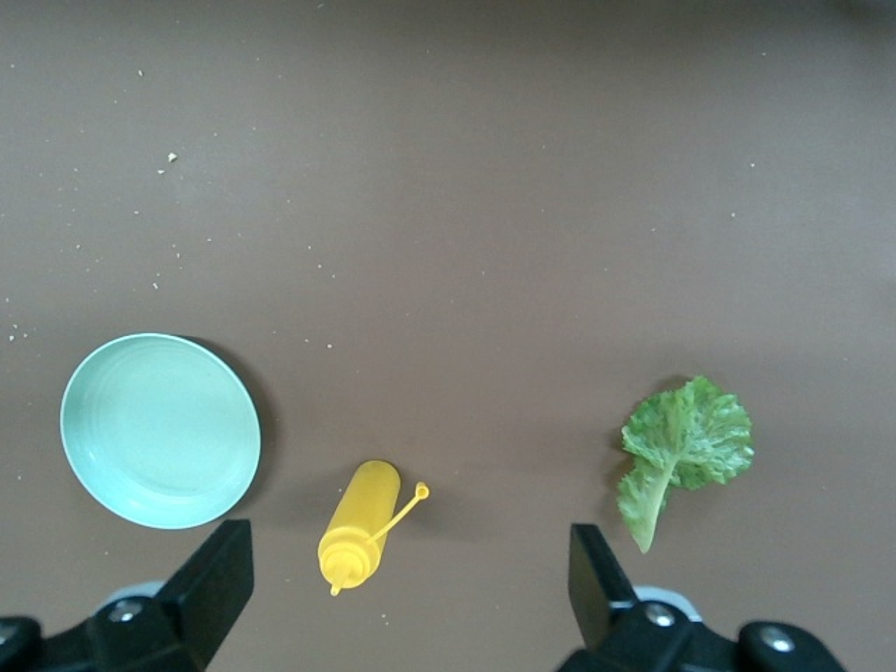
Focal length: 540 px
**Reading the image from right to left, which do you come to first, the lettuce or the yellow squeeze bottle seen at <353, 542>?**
the lettuce

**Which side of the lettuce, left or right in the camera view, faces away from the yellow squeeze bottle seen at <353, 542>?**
right

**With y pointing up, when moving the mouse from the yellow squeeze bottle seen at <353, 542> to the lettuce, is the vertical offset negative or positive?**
positive

